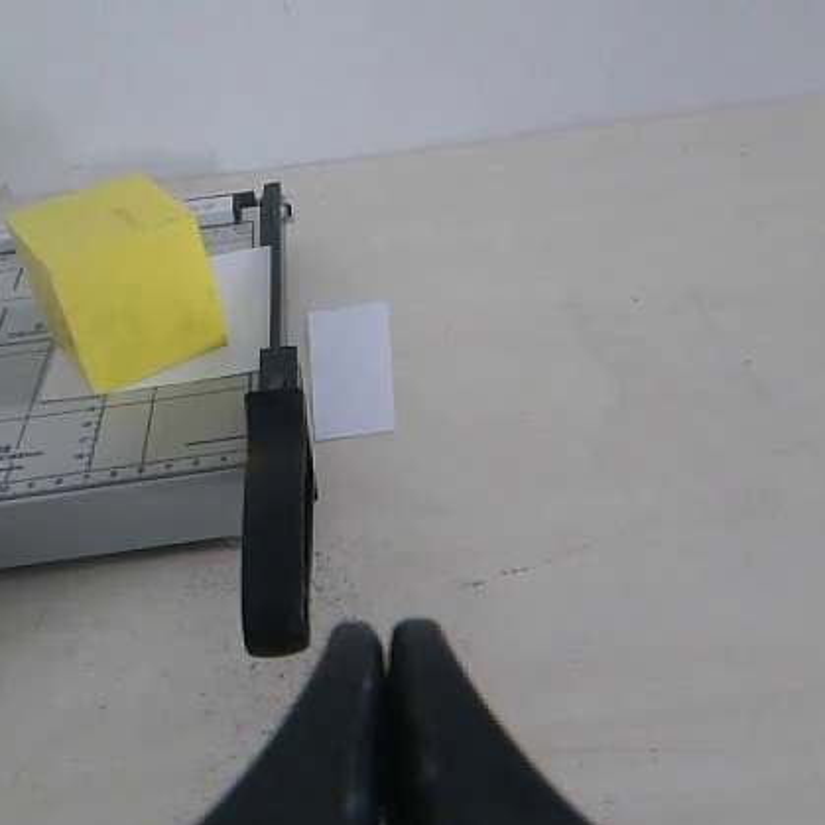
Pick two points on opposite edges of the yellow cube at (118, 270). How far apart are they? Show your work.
Actual size ≈ 8.2 cm
Edges: (91, 187), (153, 374)
Size in the image = √((153 − 91)² + (374 − 187)²) = 197 px
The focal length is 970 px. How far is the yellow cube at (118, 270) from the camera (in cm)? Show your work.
Depth = focal length × actual size / size in the image = 970 × 8.2 / 197 = 40.4 cm
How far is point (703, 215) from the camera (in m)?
0.536
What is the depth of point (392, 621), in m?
0.335
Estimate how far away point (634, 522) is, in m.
0.360
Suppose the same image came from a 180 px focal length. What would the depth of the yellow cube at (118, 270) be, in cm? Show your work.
Depth = focal length × actual size / size in the image = 180 × 8.2 / 197 = 7.5 cm
